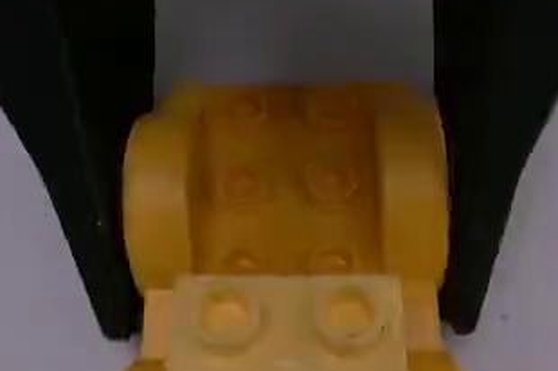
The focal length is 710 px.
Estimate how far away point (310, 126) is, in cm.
12.4
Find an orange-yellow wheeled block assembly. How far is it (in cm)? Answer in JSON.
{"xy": [285, 209], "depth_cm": 12.2}
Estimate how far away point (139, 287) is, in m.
0.12
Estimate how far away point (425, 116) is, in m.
0.12
